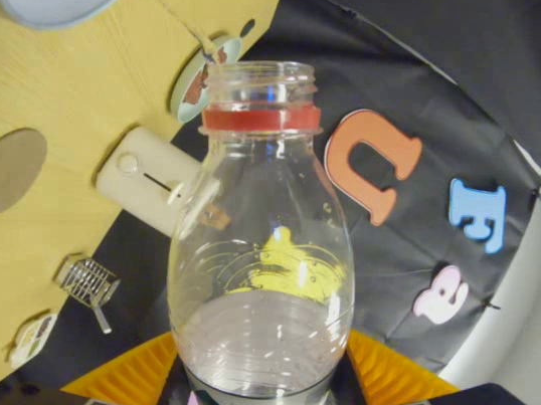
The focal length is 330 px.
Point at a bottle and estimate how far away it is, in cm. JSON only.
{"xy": [262, 259], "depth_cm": 8.9}
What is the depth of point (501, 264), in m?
1.179
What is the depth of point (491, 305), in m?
1.190
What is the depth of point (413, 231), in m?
1.018
